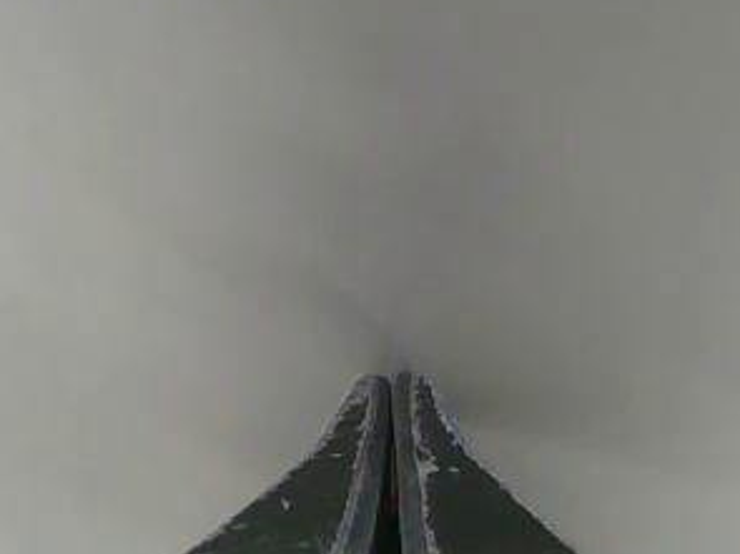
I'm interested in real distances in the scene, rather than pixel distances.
Straight-line distance, pixel (169, 274) to pixel (618, 297): 7.2 centimeters.
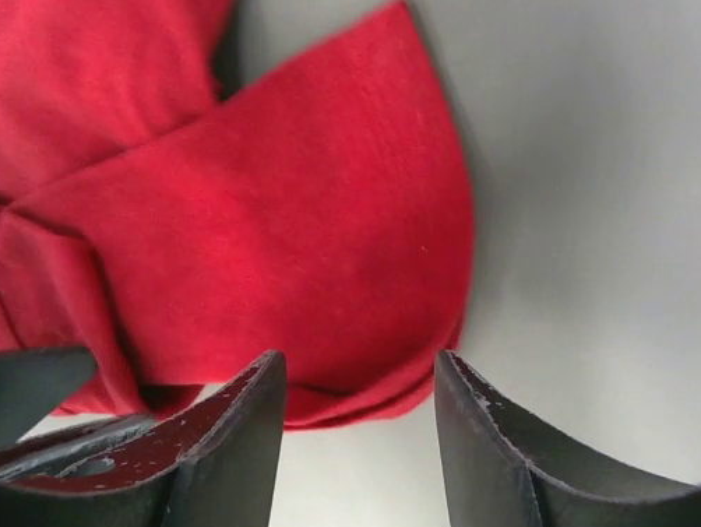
Straight-line distance, pixel (18, 302) to pixel (253, 83): 14.7 centimeters.
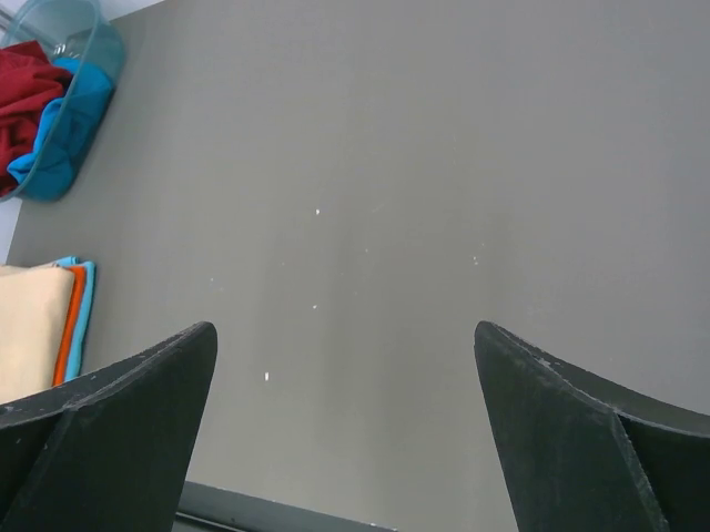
Straight-line distance, pixel (597, 242) to pixel (604, 442): 33.3 centimeters.
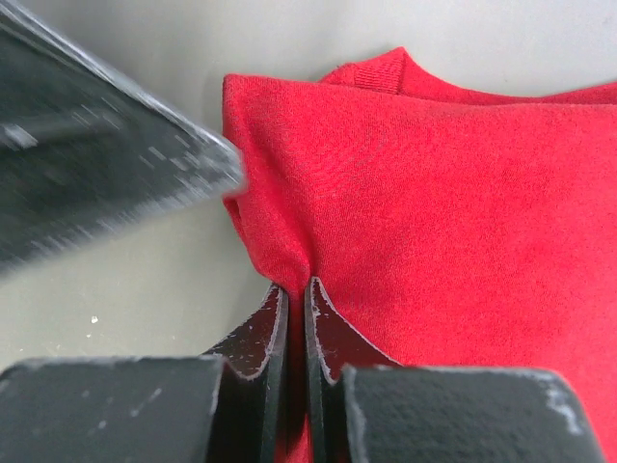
Straight-line distance, pixel (581, 283) to pixel (442, 157): 8.6 centimeters.
